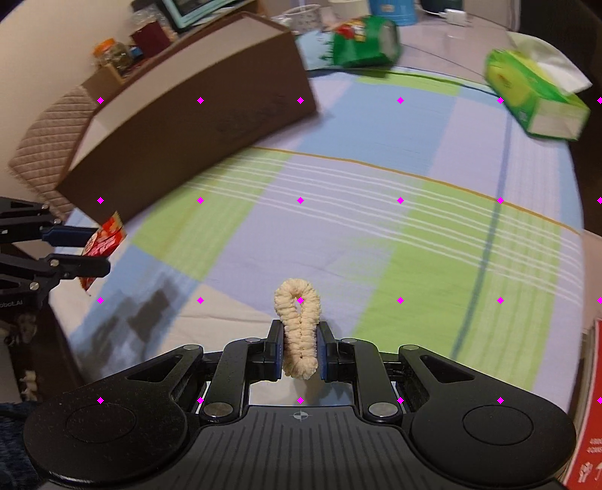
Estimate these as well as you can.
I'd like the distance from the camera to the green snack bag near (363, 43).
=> 30.3 cm
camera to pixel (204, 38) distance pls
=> 35.1 cm
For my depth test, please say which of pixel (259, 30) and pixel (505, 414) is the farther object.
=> Pixel (259, 30)
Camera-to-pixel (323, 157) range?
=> 28.4 cm
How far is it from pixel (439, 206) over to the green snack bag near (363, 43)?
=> 27.5 cm
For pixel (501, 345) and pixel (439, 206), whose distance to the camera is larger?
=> Pixel (439, 206)
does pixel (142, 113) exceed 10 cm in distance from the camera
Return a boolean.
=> True
